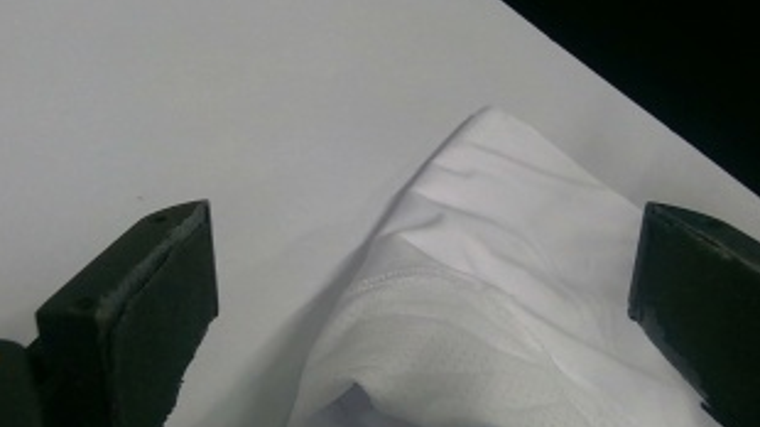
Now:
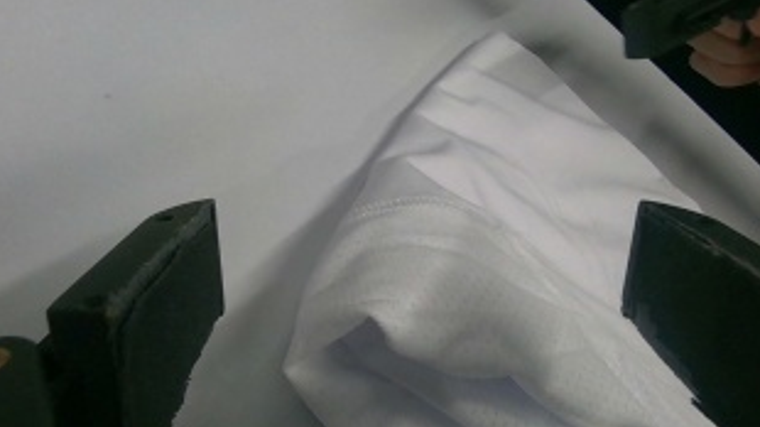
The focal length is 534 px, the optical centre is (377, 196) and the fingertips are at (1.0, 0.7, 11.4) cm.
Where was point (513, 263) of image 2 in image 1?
[493, 326]
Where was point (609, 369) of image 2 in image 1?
[584, 419]
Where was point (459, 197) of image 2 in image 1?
[448, 267]
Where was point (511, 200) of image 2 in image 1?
[503, 265]
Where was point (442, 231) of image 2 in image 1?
[427, 300]
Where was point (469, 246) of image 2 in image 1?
[451, 313]
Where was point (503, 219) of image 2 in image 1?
[494, 284]
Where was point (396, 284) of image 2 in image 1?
[381, 351]
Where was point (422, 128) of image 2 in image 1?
[417, 204]
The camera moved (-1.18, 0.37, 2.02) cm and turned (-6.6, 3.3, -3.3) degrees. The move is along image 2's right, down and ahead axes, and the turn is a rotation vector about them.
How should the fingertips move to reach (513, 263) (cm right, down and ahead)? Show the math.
In image 1: (493, 326)
Lens distortion: small
Without the rotation = (493, 326) rotated by (6.6, -3.3, 3.3) degrees = (453, 267)
Disparity in x = 453 - 513 = -60 px
Pixels from centre = 453 - 377 = 76 px
Depth = (focal length * move right - pixels from centre * move ahead) / disparity = (534 * (-1.18) - 76 * 2.02) / (-60) = (-630.12 - 153.52) / (-60) = -783.64 / (-60) = 13.1 cm
Right of the camera = (x - centre x) * depth / focal length = (513 - 377) * 13.1 / 534 = 3.3 cm
Down from the camera = (y - centre y) * depth / focal length = (263 - 196) * 13.1 / 534 = 1.6 cm
From the fingertips = (right, down, depth) - fingertips = (3.3, 1.6, 13.1) - (1.0, 0.7, 11.4) = (2.3, 0.9, 1.7) cm
Would closing now pinch that exact spot? maybe
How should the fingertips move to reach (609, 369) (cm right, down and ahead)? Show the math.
In image 1: (584, 419)
Lens distortion: small
Without the rotation = (584, 419) rotated by (6.6, -3.3, 3.3) degrees = (531, 356)
Disparity in x = 531 - 609 = -78 px
Pixels from centre = 531 - 377 = 154 px
Depth = (focal length * move right - pixels from centre * move ahead) / disparity = (534 * (-1.18) - 154 * 2.02) / (-78) = (-630.12 - 311.08) / (-78) = -941.2 / (-78) = 12.1 cm
Right of the camera = (x - centre x) * depth / focal length = (609 - 377) * 12.1 / 534 = 5.3 cm
Down from the camera = (y - centre y) * depth / focal length = (369 - 196) * 12.1 / 534 = 3.9 cm
From the fingertips = (right, down, depth) - fingertips = (5.3, 3.9, 12.1) - (1.0, 0.7, 11.4) = (4.3, 3.2, 0.7) cm
Would closing now pinch that exact spot? no
